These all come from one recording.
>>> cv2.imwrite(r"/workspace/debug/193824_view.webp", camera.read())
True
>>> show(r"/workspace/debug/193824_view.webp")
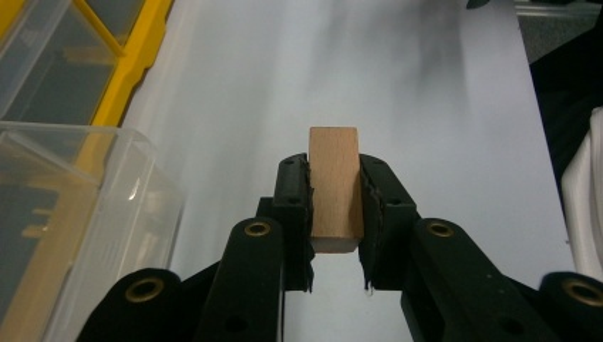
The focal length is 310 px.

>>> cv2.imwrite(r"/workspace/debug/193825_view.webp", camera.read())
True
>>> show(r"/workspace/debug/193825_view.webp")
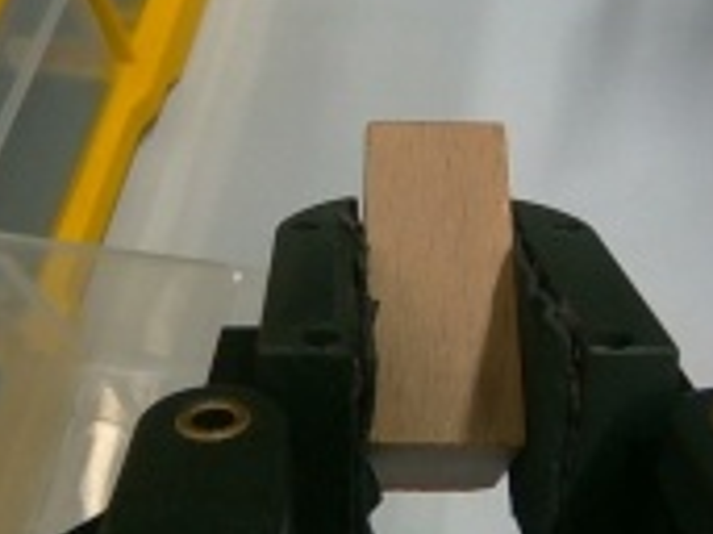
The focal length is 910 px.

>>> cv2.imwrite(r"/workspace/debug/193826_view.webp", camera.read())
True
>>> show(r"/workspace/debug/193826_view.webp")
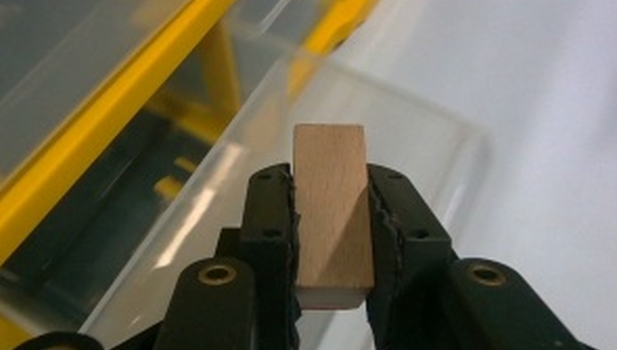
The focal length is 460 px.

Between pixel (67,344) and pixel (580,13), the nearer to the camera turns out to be pixel (67,344).
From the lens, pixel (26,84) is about 0.102 metres away.
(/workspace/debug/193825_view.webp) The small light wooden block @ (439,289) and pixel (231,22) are 0.326 metres apart.
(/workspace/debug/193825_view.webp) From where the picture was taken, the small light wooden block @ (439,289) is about 0.093 metres away.
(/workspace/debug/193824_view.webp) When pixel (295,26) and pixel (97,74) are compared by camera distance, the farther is pixel (295,26).
